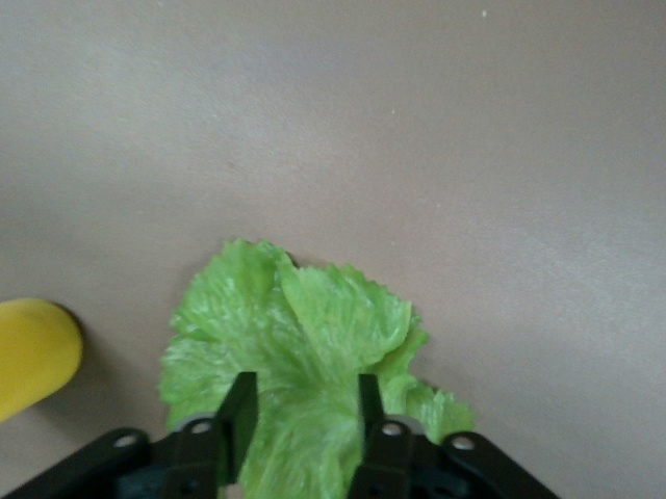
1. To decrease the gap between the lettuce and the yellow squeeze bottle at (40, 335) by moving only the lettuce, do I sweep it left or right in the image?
left
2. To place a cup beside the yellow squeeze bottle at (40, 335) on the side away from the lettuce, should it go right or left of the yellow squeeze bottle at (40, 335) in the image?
left
